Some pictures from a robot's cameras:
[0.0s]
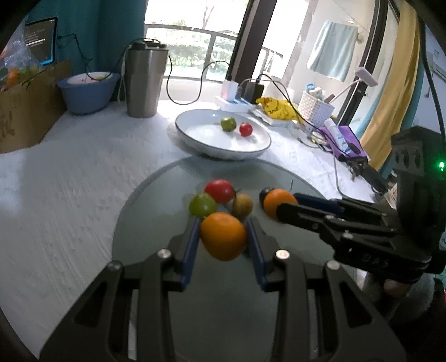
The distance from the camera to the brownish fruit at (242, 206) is 0.18 m.
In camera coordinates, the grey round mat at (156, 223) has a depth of 0.16 m.
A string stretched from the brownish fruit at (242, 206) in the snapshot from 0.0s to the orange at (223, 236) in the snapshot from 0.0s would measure 0.08 m.
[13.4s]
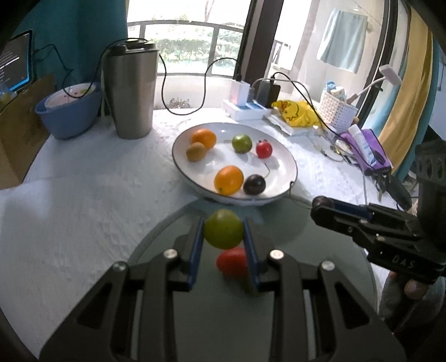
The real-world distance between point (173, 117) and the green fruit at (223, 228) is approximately 0.30 m.
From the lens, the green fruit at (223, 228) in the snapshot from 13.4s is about 0.11 m away.
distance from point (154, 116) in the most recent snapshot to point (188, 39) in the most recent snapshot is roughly 1.70 m
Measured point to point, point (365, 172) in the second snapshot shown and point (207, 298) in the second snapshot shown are 0.44 m apart.
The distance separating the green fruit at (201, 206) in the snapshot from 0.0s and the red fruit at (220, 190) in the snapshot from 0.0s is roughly 0.03 m.
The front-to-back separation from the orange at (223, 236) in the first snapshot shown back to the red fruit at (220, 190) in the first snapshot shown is 0.08 m.
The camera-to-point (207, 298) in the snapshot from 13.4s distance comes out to 0.12 m.
